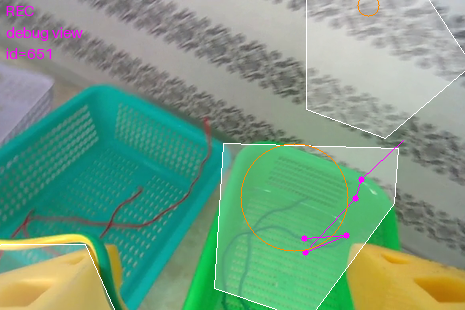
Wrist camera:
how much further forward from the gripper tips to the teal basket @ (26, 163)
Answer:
306 millimeters
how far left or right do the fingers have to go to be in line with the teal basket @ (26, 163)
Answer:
left 286 millimeters
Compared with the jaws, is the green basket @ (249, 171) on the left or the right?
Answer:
right
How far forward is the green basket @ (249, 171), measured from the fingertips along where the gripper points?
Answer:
381 millimeters
